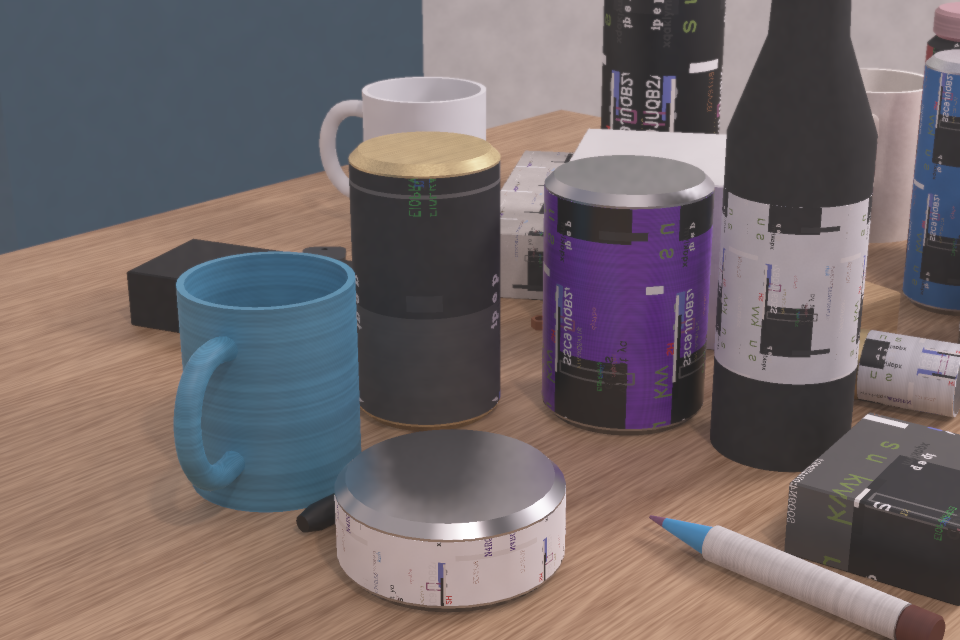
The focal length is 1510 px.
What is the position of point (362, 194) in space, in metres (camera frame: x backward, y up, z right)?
(-0.641, 0.053, -0.050)

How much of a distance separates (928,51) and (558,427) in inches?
13.06

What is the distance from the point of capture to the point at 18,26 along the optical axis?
6.988ft

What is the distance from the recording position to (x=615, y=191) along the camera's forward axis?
2.073 feet

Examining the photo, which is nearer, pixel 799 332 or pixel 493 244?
pixel 799 332

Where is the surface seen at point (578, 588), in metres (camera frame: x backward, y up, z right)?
(-0.545, -0.097, 0.036)

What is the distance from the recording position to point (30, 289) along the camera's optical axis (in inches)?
33.43

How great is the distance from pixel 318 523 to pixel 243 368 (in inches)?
2.60

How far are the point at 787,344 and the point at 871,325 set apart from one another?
0.14 m

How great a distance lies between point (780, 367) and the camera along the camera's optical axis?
2.020ft

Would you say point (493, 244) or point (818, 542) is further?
point (493, 244)

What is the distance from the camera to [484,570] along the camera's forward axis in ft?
1.71

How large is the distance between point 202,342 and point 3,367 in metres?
0.20

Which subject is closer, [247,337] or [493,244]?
[247,337]

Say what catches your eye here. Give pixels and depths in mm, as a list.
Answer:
- marker (809,582): 527 mm

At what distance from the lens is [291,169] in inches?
101.16

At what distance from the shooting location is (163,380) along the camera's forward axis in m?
0.73

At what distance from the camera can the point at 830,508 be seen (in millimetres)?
550
